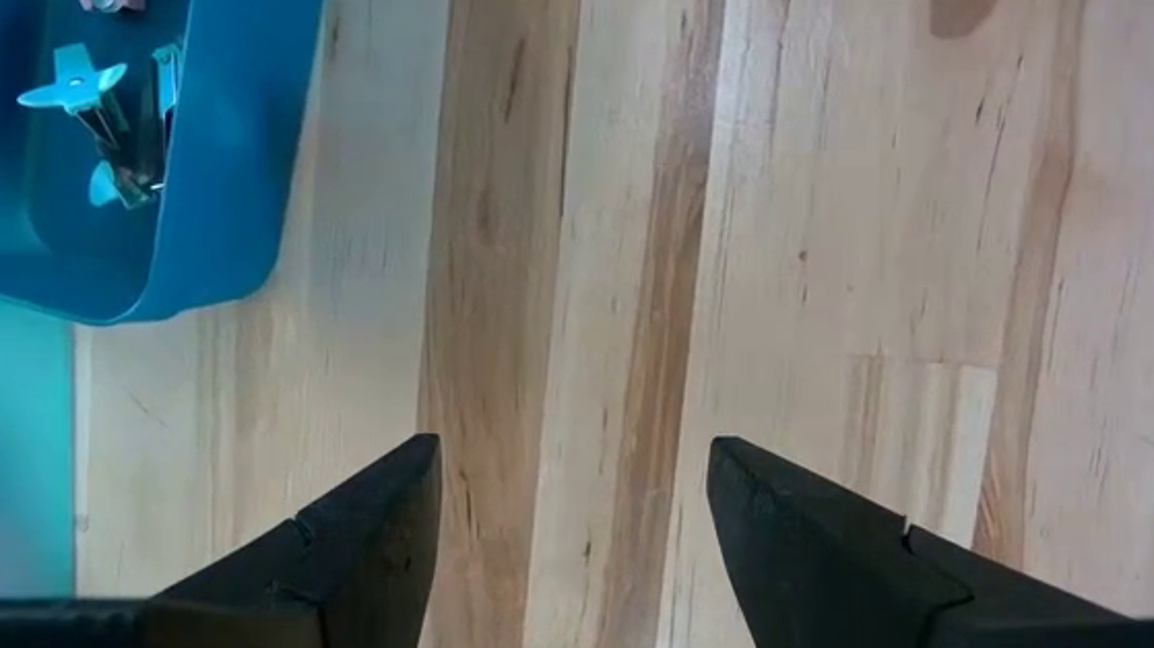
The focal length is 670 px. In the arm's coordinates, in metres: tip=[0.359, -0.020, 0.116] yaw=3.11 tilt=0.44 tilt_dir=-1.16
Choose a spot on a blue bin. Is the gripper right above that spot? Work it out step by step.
Blue bin: at (223, 172)
Where the gripper would land: (616, 437)
Offset right in the picture: about -0.112 m
Offset up in the picture: about 0.081 m
Picture right, in the arm's axes = (cos(yaw), sin(yaw)) = (cos(3.11), sin(3.11)) = (-1.000, 0.032)
Picture up, in the arm's axes = (-sin(yaw), cos(yaw)) = (-0.032, -1.000)
Move = offset right * picture right + offset up * picture up = -0.112 * (-1.000, 0.032) + 0.081 * (-0.032, -1.000) = (0.109, -0.085) m
Goal = tip + move = (0.359, -0.020) + (0.109, -0.085) = (0.468, -0.105) m
Length of the move = sqrt(0.109^2 + (-0.085)^2) = 0.138 m
Lined up (within 0.02 m)? 0.138 >= 0.02, so no
